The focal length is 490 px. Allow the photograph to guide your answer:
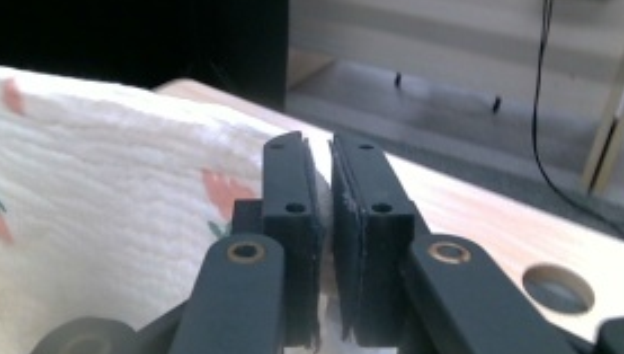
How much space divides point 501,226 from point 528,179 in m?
1.214

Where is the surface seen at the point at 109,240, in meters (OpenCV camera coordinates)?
(-0.067, 0.021, 0.158)

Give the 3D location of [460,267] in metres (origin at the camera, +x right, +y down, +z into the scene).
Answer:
(0.019, 0.012, 0.066)

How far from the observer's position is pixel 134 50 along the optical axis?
43.02 inches

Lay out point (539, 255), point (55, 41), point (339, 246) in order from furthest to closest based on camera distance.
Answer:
point (55, 41) → point (539, 255) → point (339, 246)

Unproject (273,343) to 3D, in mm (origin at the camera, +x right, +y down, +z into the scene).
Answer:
(-4, 18, 53)

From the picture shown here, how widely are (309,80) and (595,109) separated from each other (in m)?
1.145

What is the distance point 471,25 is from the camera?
4.865ft

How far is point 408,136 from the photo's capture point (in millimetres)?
1778

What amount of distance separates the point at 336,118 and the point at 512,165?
0.640m

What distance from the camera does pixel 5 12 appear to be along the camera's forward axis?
2.757ft

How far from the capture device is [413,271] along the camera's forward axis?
68mm

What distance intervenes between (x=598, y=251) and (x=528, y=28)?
3.722 feet

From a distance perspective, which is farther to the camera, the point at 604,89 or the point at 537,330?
the point at 604,89

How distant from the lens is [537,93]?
1452 millimetres

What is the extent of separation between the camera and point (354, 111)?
1.932m

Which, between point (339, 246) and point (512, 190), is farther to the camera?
point (512, 190)

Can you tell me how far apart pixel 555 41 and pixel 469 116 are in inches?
21.76

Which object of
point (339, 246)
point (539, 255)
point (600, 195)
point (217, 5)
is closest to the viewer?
point (339, 246)

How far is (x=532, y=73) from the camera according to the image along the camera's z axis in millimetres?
1438

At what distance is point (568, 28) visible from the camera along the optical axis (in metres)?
1.311

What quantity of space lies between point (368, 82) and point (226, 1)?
3.373 feet

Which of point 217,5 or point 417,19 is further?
point 417,19
